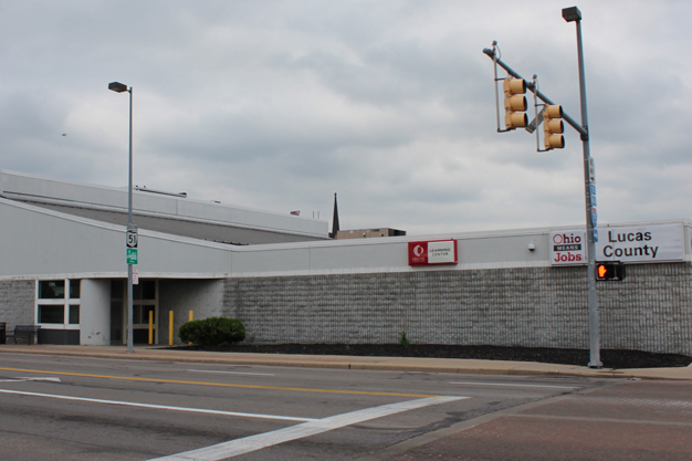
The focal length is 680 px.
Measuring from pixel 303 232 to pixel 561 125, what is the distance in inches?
1346

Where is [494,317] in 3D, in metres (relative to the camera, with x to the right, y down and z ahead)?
(4.99, 2.93, 23.05)

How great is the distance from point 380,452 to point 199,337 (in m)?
19.4

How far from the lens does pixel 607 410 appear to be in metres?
10.5

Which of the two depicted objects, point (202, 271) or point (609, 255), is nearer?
point (609, 255)

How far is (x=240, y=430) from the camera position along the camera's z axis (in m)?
8.87

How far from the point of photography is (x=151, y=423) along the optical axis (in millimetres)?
9466

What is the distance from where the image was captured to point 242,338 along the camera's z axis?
87.4 ft

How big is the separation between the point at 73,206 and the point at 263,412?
28.6 metres

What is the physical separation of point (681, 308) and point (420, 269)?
27.7 ft

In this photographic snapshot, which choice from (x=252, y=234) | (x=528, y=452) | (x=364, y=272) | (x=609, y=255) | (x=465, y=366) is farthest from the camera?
(x=252, y=234)

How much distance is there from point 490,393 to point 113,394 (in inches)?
274

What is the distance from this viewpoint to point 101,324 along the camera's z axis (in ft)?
94.1

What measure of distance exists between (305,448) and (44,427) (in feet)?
13.0

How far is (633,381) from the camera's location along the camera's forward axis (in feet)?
49.3

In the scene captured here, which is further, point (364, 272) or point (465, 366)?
point (364, 272)

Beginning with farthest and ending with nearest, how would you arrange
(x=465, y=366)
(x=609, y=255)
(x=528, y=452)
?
(x=609, y=255)
(x=465, y=366)
(x=528, y=452)

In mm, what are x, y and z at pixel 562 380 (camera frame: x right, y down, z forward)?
(4759, 3311, 15158)

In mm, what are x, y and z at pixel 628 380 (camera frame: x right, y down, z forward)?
(6236, 3320, 15209)

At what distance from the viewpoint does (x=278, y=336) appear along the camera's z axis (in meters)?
27.3

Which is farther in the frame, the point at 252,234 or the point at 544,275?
the point at 252,234

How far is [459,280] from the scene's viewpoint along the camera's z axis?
936 inches

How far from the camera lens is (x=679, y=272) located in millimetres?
20328
